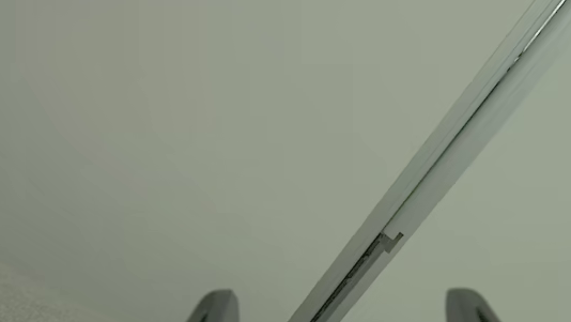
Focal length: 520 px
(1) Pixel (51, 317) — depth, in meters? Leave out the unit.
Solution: 0.372
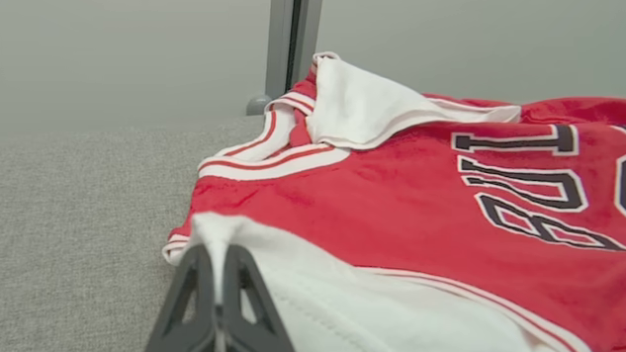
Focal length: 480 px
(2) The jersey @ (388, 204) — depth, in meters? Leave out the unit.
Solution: 0.244
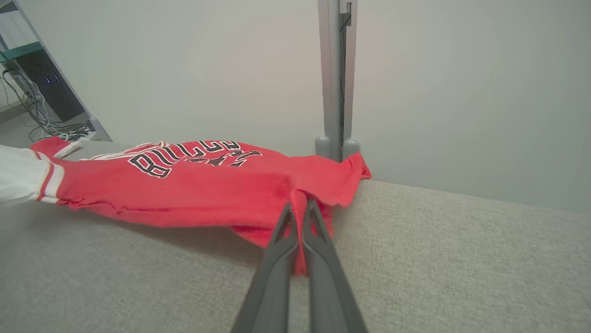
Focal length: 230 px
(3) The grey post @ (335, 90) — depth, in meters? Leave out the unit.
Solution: 0.510
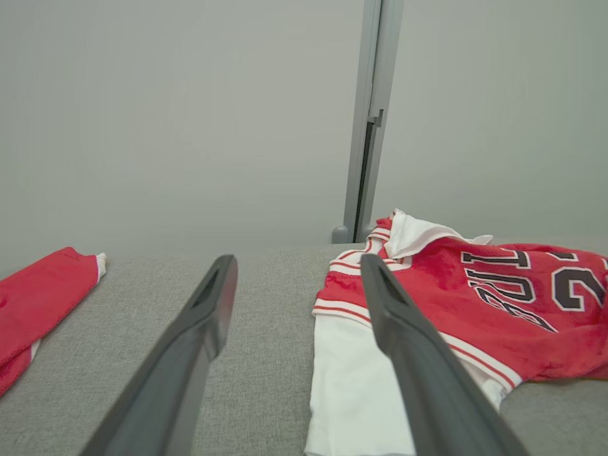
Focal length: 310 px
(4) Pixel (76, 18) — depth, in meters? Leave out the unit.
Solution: 0.506
